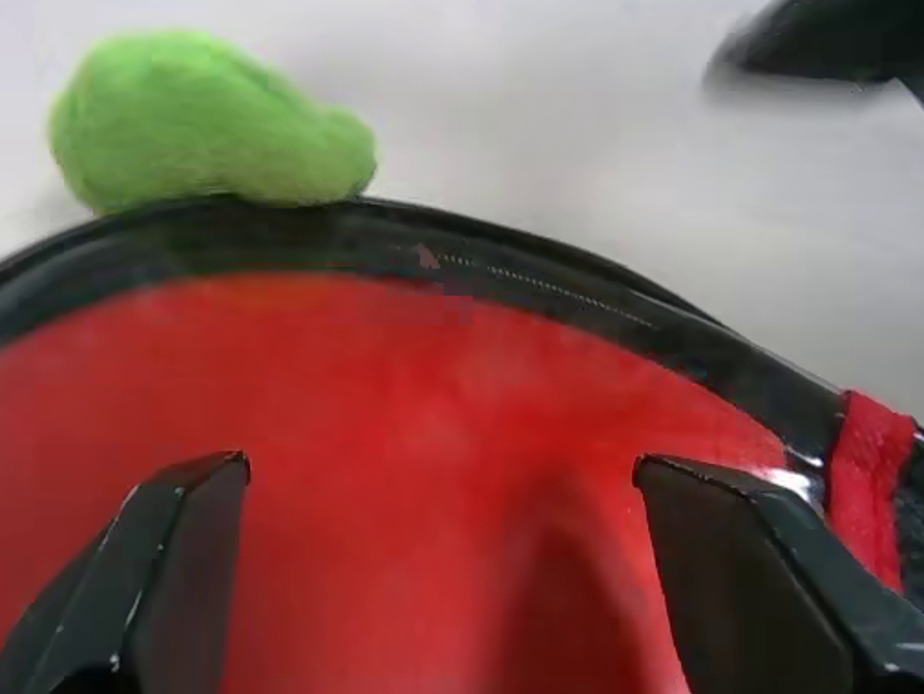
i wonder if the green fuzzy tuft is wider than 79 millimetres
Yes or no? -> no
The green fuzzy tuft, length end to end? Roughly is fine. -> About 67 millimetres.
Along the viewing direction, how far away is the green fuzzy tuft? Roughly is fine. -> Somewhere near 151 millimetres.
